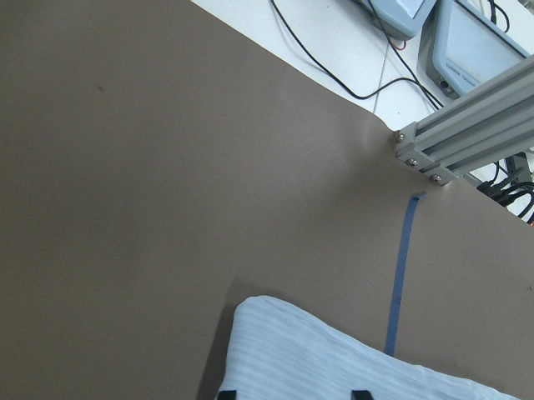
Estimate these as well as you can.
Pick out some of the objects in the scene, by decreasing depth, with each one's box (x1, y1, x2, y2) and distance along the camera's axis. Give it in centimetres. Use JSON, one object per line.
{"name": "gray electronic device", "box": [421, 0, 529, 98], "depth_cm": 66.5}
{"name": "blue tape strip", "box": [384, 192, 426, 357], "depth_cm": 32.7}

